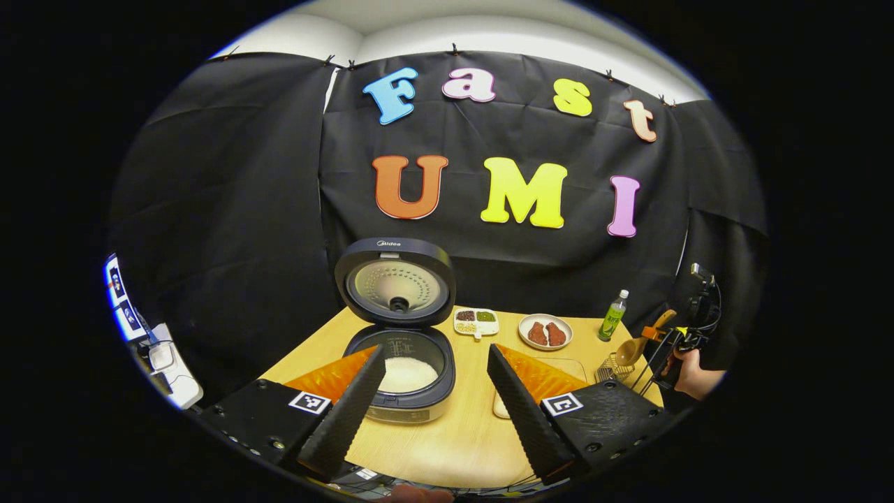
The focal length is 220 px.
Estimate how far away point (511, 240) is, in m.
0.848
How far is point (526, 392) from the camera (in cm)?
8.0
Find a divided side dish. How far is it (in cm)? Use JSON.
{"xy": [475, 321], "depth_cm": 69.0}
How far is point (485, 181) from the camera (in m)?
0.801
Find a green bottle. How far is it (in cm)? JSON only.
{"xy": [612, 316], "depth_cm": 52.6}
